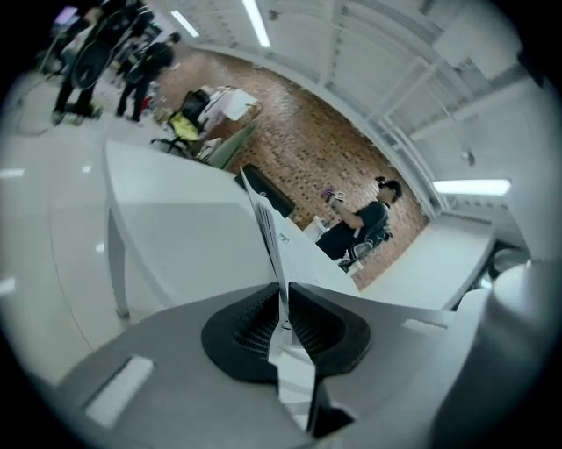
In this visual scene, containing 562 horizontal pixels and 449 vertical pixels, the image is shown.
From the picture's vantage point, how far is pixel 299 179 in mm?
2139

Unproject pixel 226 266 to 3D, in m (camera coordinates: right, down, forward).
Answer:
(-0.077, 0.062, 0.170)

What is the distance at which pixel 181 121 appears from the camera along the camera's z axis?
1.40m

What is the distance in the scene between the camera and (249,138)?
2.15 meters

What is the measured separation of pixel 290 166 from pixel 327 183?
683mm

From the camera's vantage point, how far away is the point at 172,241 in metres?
0.13

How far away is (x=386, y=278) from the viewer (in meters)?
1.97

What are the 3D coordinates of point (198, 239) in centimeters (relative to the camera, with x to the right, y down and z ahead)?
(-11.7, 2.6, 16.3)

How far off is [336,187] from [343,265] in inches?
58.65

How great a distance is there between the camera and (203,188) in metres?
0.27

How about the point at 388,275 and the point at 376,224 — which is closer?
the point at 376,224

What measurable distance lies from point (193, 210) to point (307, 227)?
82.56 inches

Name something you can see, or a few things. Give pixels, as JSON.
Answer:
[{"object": "book", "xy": [268, 224]}]

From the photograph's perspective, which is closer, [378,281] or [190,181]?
[190,181]

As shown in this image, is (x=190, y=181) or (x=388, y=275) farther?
(x=388, y=275)

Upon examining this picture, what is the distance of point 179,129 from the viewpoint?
138.0cm

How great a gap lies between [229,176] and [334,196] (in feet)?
2.73

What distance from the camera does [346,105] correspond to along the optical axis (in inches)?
68.61
